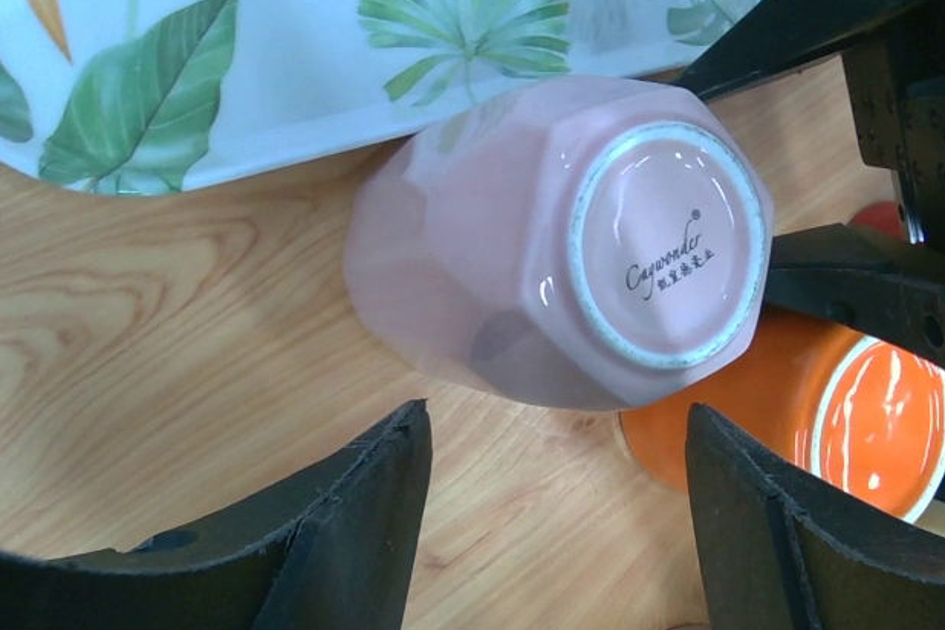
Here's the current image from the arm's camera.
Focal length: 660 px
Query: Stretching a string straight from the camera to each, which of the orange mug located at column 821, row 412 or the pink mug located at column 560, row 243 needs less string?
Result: The pink mug
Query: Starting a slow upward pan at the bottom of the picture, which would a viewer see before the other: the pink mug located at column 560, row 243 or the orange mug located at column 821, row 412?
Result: The orange mug
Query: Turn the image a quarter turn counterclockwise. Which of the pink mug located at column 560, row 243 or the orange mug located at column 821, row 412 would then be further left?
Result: The pink mug
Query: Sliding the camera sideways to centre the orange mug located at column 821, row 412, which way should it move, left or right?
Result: Right
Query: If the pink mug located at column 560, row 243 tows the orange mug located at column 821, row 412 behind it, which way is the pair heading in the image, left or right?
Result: Left
